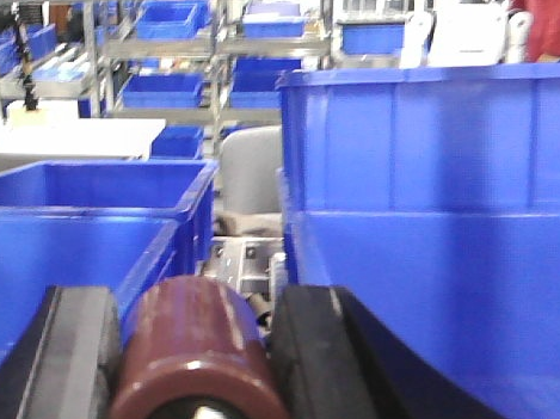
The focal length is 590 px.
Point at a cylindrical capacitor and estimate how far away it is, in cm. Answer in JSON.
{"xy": [196, 396], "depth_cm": 9.5}
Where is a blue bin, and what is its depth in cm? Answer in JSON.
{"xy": [168, 190], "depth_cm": 106.6}
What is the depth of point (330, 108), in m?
0.583
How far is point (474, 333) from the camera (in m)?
0.569
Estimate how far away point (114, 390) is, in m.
0.099
